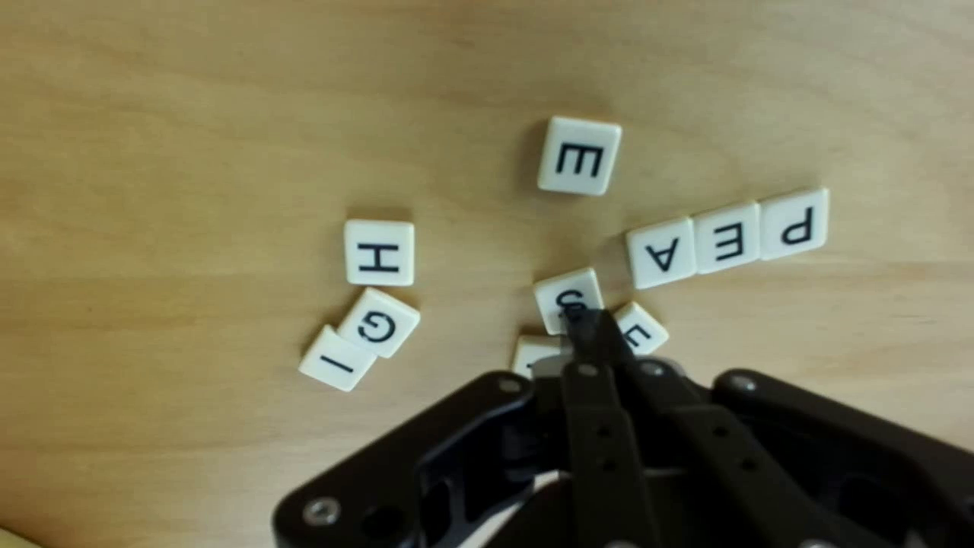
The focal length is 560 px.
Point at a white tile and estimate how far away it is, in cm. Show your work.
Position in the image: (583, 139)
Opposite edges: (574, 193), (584, 120)
Size in pixels = √((584 − 574)² + (193 − 120)²) = 74 px
True size ≈ 1.9 cm
Distance = focal length × true size ÷ size in pixels = 560 × 1.9 ÷ 74 = 14.4 cm
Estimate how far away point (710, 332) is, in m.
0.184
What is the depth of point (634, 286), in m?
0.168
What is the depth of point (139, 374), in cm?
17.7
